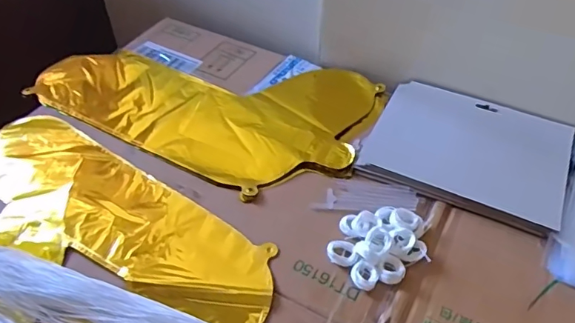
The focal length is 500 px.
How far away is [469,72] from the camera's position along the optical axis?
674 mm

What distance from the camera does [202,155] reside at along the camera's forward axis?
0.56 metres

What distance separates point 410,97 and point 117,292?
0.41 metres

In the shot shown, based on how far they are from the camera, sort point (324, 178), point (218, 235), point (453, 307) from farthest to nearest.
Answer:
point (324, 178), point (218, 235), point (453, 307)

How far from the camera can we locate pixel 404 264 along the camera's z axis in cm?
45.8

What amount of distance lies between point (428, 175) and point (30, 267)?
40.3cm

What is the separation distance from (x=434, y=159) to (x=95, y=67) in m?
0.47

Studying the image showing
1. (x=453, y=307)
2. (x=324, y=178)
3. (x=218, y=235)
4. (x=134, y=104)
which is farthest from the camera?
(x=134, y=104)

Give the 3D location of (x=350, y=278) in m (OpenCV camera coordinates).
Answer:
(0.057, 0.106, 0.451)

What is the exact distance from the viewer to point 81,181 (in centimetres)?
53.3

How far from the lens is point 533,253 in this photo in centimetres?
47.9

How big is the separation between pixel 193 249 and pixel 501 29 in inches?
19.14

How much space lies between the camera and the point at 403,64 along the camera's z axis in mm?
671

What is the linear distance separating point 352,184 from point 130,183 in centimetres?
23.6

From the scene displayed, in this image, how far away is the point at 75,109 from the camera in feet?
2.06

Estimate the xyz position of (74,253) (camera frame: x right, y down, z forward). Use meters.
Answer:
(-0.205, 0.089, 0.481)

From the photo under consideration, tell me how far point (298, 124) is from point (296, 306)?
0.23 m

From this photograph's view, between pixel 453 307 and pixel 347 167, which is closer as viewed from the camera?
pixel 453 307

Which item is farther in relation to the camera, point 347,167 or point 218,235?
point 347,167

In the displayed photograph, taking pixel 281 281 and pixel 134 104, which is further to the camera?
pixel 134 104

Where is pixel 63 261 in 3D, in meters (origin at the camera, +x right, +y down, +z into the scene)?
(-0.212, 0.094, 0.472)

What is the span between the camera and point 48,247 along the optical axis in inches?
19.11

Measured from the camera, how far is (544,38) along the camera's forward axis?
65.1 centimetres
